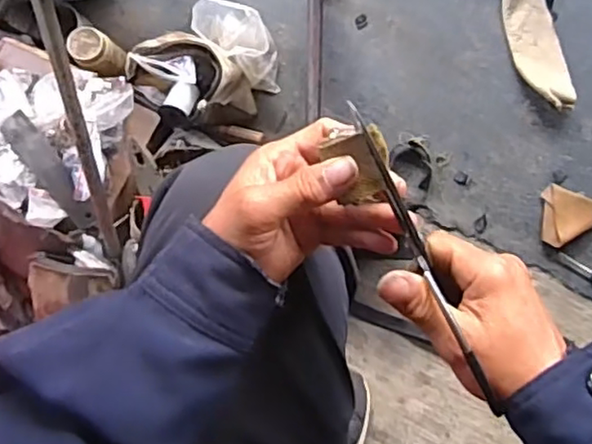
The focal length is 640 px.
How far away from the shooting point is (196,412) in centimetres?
36.8

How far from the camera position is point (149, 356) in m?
0.354

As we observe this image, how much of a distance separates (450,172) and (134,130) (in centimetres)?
38.7

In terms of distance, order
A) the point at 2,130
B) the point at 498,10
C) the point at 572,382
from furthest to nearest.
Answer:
the point at 498,10 → the point at 2,130 → the point at 572,382

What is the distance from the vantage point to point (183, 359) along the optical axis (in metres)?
0.358

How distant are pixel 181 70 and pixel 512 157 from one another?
419 mm

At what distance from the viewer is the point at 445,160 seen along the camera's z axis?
79.3 centimetres

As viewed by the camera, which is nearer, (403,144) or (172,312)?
(172,312)

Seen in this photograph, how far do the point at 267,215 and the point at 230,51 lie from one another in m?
0.464

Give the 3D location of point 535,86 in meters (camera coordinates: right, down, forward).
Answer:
(0.304, -0.173, 0.777)

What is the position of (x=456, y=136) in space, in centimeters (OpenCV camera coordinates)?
(20.6, -11.0, 79.9)

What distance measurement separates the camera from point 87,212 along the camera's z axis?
752 millimetres

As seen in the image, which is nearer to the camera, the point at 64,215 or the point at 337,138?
the point at 337,138

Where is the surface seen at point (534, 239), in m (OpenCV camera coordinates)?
(0.293, 0.021, 0.765)

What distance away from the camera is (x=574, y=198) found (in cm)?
75.2

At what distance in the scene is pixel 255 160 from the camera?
0.395 m

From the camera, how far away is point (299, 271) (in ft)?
1.434

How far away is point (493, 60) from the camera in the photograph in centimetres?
80.6

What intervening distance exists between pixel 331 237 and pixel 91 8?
1.935 feet

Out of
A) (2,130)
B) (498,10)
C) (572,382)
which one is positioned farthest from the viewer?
(498,10)

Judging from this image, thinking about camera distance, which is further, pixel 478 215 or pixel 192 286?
pixel 478 215

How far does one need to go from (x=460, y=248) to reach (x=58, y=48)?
1.270 feet

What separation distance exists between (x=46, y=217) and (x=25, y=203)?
0.026 m
